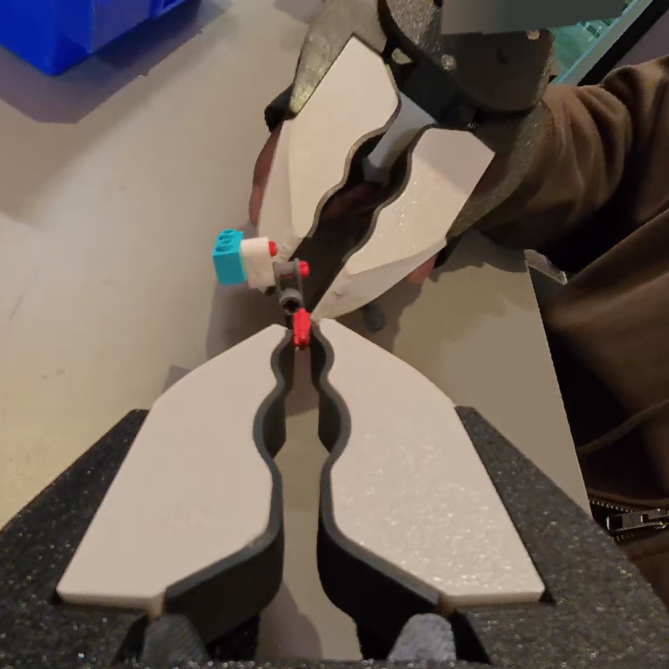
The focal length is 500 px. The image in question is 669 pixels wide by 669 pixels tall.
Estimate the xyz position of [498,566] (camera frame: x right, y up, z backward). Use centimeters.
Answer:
(2.2, -3.2, -6.7)

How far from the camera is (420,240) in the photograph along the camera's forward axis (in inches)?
6.87

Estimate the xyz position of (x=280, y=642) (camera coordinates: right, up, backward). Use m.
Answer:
(-0.018, -0.101, -0.153)

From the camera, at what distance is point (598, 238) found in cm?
40.0

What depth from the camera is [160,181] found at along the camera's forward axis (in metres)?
0.24

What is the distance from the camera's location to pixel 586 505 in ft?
0.91

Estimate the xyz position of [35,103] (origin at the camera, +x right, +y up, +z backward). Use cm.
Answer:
(-13.6, 10.2, -22.2)

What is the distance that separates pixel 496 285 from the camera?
353 millimetres

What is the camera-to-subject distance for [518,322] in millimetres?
342

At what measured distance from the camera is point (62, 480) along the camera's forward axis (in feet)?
0.25

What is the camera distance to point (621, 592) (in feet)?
0.21

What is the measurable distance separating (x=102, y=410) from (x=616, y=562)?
0.498ft

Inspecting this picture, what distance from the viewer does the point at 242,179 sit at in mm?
271
